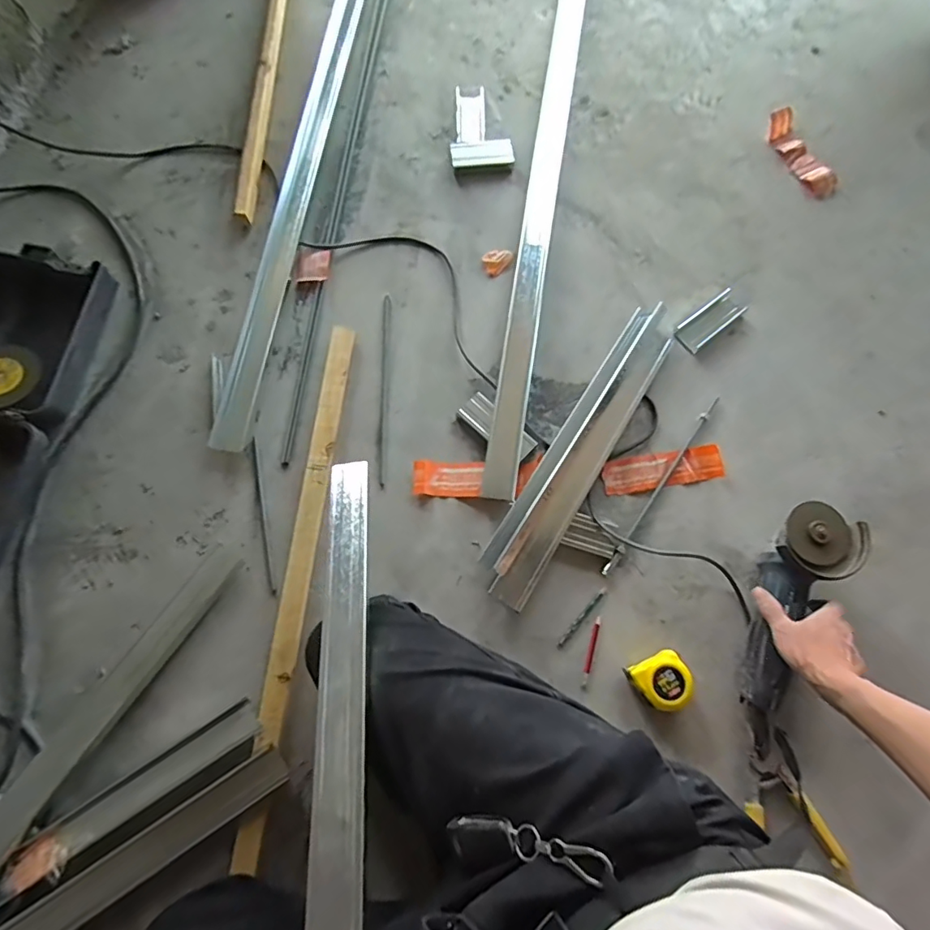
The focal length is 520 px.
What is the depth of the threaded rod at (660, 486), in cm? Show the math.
Opposite edges: (717, 396), (604, 576)
True size parallel to the image plane ≈ 31.7 cm
Size in the image = √((717 - 604)² + (576 - 396)²) = 213 px
Depth = focal length × true size / size in the image = 520 × 31.7 / 213 = 77.4 cm
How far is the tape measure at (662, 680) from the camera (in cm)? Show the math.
Opposite edges: (649, 656), (677, 711)
True size parallel to the image plane ≈ 8.2 cm
Size in the image = √((677 - 649)² + (711 - 656)²) = 62 px
Depth = focal length × true size / size in the image = 520 × 8.2 / 62 = 68.8 cm
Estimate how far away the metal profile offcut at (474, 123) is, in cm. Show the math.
Opposite edges: (481, 86), (481, 168)
True size parallel to the image plane ≈ 14.6 cm
Size in the image = 168 - 86 = 82 px
Depth = focal length × true size / size in the image = 520 × 14.6 / 82 = 92.6 cm
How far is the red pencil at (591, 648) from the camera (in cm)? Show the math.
Opposite edges: (598, 617), (583, 689)
True size parallel to the image plane ≈ 10.2 cm
Size in the image = √((598 - 583)² + (689 - 617)²) = 74 px
Depth = focal length × true size / size in the image = 520 × 10.2 / 74 = 71.7 cm
